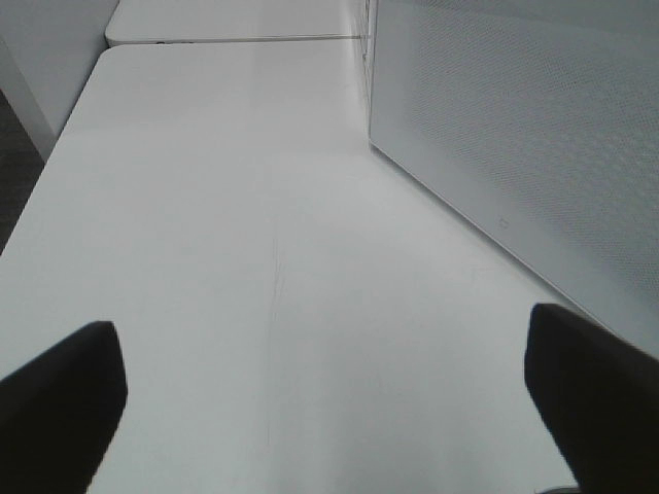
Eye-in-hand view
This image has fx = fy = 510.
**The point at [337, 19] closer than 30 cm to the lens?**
No

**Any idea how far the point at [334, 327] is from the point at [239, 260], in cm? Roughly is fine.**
Approx. 11 cm

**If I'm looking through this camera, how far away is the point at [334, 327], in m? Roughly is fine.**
Approx. 0.40 m

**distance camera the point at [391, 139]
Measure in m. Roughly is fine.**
Approx. 0.51 m

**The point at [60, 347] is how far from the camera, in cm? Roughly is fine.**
Approx. 10 cm

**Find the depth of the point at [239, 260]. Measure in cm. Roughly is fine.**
Approx. 45 cm

